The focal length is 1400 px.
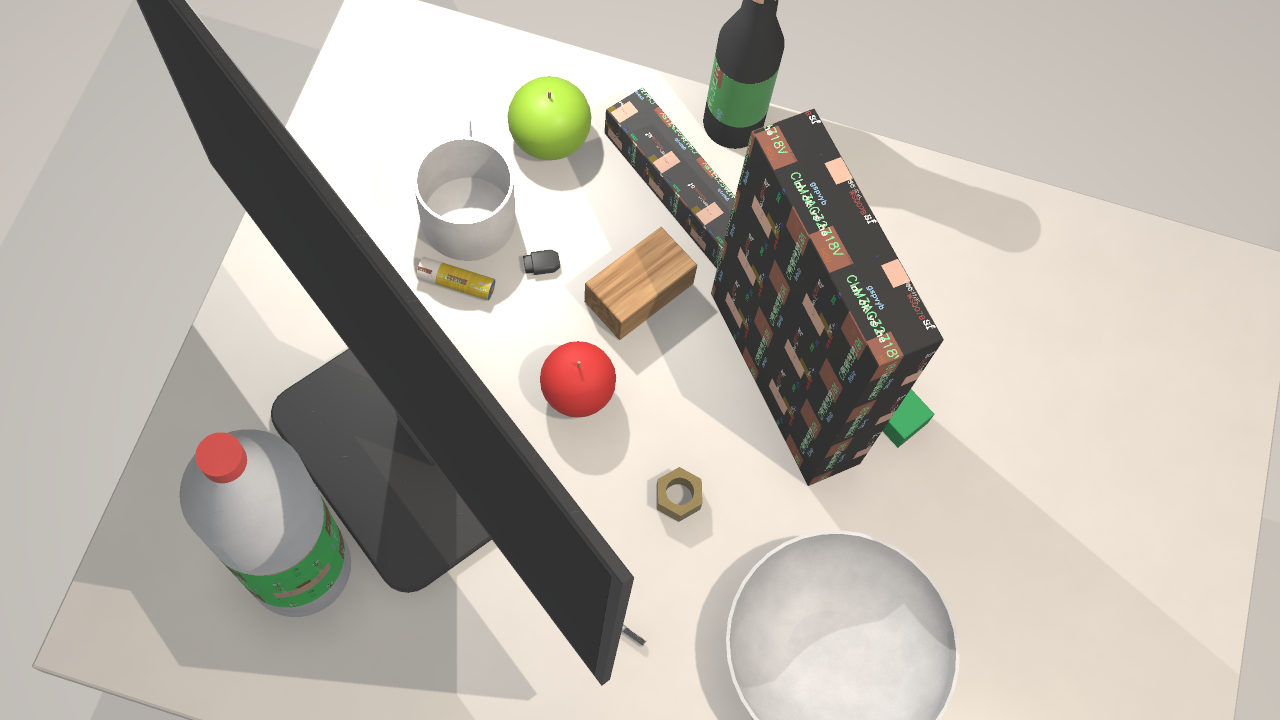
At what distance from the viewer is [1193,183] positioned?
86.53 inches

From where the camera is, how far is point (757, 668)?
117.7cm

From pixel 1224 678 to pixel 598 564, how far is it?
2.327 ft

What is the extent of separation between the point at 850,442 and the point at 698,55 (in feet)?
3.960

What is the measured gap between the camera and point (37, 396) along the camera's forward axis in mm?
1961

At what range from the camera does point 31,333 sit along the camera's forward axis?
78.55 inches

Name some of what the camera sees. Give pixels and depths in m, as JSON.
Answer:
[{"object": "box", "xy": [672, 170], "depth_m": 1.312}, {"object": "battery", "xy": [455, 278], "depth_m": 1.285}]

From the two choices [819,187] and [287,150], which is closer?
[287,150]

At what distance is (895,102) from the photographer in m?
2.221

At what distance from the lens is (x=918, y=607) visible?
1.191 metres

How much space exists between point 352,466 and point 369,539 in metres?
0.068

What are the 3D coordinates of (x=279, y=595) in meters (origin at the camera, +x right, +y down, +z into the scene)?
(-0.284, 0.185, 1.104)

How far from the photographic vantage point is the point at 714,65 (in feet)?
4.228

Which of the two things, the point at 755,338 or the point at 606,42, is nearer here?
the point at 755,338

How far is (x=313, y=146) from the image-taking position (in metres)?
1.350

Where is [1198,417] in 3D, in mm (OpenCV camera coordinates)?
(517, 53, 1299)

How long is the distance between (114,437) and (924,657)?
1243mm

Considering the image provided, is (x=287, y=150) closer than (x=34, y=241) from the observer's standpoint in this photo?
Yes
